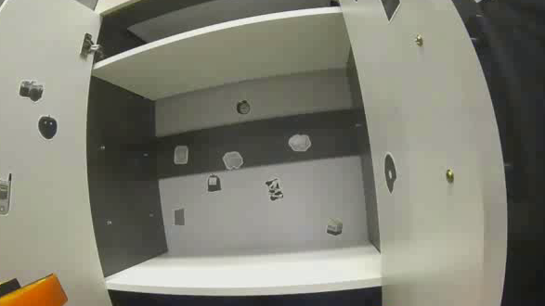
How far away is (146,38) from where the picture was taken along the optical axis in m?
0.685

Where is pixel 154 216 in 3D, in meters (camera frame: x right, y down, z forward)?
(-0.315, 0.182, 0.725)

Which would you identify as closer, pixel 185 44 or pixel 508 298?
pixel 185 44

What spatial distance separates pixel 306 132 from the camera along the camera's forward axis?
0.743 metres

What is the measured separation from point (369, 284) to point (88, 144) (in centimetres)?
55.8

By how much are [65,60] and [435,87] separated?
0.567m

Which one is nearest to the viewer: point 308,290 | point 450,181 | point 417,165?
point 450,181

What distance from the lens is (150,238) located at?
2.208 ft

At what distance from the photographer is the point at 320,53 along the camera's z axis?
591 millimetres

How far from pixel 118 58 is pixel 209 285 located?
493mm

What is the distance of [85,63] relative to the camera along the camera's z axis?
48.6 centimetres

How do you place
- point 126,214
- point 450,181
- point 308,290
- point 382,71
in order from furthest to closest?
point 126,214
point 308,290
point 382,71
point 450,181

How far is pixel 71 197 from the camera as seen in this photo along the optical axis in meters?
0.427

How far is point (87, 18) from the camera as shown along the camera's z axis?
0.475 metres

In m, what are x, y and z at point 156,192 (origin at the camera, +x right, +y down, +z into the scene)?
(-0.317, 0.113, 0.757)

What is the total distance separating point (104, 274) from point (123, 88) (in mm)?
469

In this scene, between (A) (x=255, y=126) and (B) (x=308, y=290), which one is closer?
(B) (x=308, y=290)

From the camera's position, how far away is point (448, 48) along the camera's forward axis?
138mm

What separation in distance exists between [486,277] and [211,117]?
2.486 ft

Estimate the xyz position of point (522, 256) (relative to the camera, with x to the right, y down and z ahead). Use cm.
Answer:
(84.2, 35.4, 67.6)

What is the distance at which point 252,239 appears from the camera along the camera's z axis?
0.739 metres

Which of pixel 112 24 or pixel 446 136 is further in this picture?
pixel 112 24

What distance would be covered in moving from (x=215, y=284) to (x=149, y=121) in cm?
53.3
